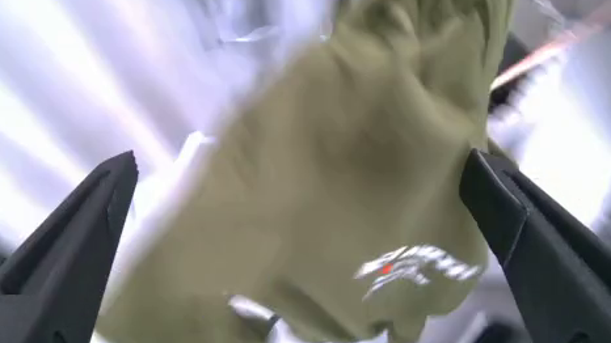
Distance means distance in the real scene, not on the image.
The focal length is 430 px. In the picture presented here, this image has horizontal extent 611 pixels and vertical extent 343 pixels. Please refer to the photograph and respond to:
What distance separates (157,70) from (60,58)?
275 mm

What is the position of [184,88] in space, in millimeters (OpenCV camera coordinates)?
(-387, -264, 1326)

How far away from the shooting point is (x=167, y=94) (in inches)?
51.08

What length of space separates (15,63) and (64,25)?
0.15 meters

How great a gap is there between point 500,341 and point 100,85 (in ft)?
3.62

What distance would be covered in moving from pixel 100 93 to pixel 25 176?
0.31m

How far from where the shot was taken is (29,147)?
107.1 centimetres

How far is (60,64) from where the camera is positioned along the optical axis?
1.02 meters

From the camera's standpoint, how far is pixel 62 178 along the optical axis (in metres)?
1.19

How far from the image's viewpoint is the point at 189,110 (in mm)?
1386

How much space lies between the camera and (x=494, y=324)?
30.73 inches

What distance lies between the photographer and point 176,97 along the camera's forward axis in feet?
4.36

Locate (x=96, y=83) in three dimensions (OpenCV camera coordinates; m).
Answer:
(-0.572, -0.242, 1.113)

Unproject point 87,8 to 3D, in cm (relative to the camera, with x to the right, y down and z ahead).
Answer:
(-53.5, -40.0, 99.3)

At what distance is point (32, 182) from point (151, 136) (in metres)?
0.37

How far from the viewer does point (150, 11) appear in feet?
3.63

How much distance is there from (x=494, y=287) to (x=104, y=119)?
1070 millimetres

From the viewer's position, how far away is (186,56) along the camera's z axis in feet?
4.14
